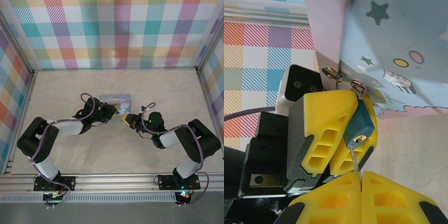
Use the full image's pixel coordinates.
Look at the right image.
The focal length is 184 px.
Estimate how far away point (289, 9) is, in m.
0.69
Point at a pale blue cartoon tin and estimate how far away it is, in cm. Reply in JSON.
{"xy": [421, 46], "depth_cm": 5.6}
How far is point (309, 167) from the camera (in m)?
0.12
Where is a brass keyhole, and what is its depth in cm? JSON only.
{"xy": [359, 139], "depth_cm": 11.6}
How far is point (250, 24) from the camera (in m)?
0.71
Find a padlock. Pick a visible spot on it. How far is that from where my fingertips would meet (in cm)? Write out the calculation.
Where the fingertips would meet: at (361, 181), depth ≈ 9.3 cm
Padlock: at (361, 122), depth ≈ 11.0 cm
Forward = object depth − fingertip depth = 11.0 − 9.3 = 1.7 cm
Right of the fingertips ≈ 0.1 cm
Down from the fingertips ≈ -2.9 cm
Total distance = √(forward² + right² + down²) = √(1.7² + 0.1² + (-2.9)²) = 3.4 cm
